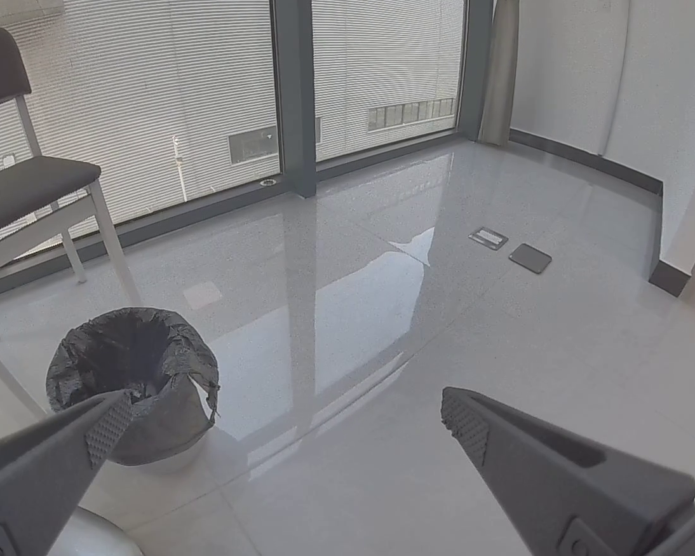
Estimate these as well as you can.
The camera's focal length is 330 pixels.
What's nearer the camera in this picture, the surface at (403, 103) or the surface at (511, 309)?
Should be the surface at (511, 309).
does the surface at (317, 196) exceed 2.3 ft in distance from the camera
Yes
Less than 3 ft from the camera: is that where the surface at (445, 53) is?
No
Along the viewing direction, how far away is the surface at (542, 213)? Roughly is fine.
Roughly 4 ft.
